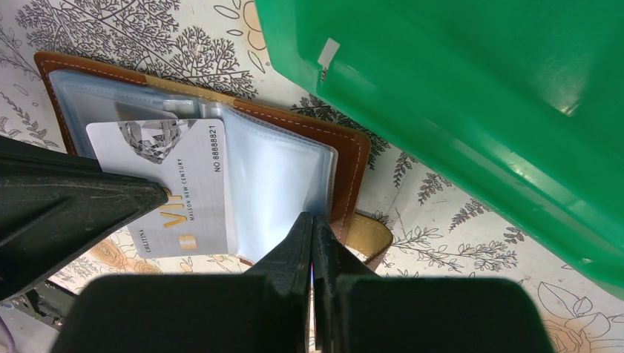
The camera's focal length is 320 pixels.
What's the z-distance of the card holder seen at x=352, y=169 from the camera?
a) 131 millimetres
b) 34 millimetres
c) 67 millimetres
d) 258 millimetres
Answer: a) 131 millimetres
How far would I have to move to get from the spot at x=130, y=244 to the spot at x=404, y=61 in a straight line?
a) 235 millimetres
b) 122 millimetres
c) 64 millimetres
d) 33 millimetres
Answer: a) 235 millimetres
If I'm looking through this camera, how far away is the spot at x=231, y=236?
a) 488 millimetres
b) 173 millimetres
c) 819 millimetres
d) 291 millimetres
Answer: b) 173 millimetres
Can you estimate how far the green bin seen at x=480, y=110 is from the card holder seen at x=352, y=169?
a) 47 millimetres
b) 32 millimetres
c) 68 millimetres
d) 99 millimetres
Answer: c) 68 millimetres
